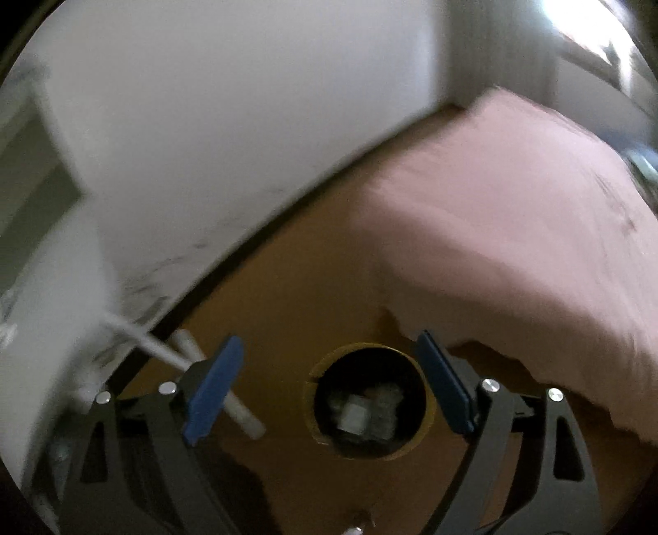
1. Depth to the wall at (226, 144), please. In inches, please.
About 27.3 in from the camera.
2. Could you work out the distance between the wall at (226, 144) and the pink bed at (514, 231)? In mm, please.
roughly 827 mm
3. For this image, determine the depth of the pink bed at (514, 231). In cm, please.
Somewhere near 39.4 cm.
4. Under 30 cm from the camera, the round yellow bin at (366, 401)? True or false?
false
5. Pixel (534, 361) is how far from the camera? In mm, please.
The camera is 371 mm from pixel (534, 361).
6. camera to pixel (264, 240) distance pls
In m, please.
Estimated at 1.023 m.
